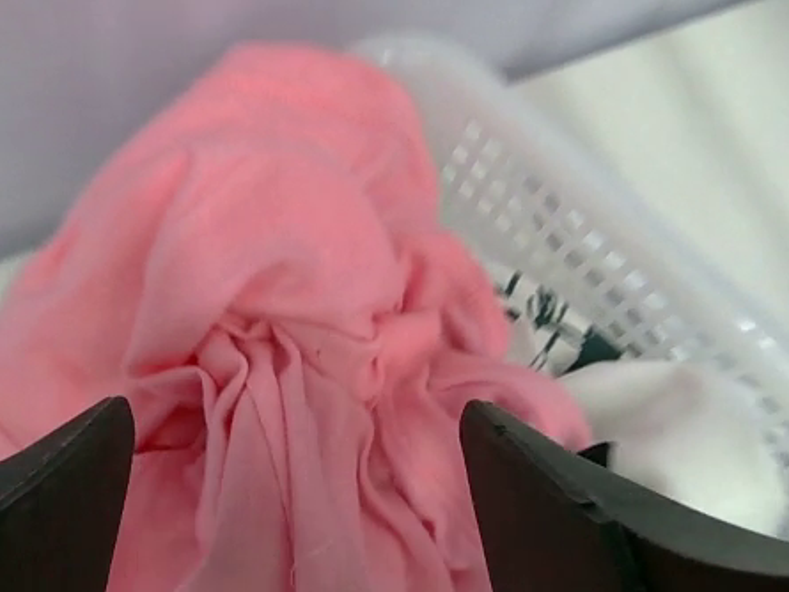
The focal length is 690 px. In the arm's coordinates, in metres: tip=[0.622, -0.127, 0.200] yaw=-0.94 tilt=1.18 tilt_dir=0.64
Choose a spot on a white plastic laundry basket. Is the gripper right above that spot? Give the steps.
White plastic laundry basket: pixel (531, 202)
Where the gripper would land: (304, 436)
Error right in the image ≈ 0.083 m
Error up in the image ≈ 0.100 m
Image right, in the arm's axes = (cos(yaw), sin(yaw)) = (cos(-0.94), sin(-0.94)) = (0.590, -0.808)
Image up, in the arm's axes = (-sin(yaw), cos(yaw)) = (0.808, 0.590)
Move = error right · image right + error up · image up = 0.083 · (0.590, -0.808) + 0.100 · (0.808, 0.590) = (0.130, -0.008) m
Goal = tip + move = (0.622, -0.127) + (0.130, -0.008) = (0.752, -0.135) m
Length of the move = √(0.130² + (-0.008)²) = 0.130 m
Lined up (within 0.02 m)? 0.130 ≥ 0.02, so no
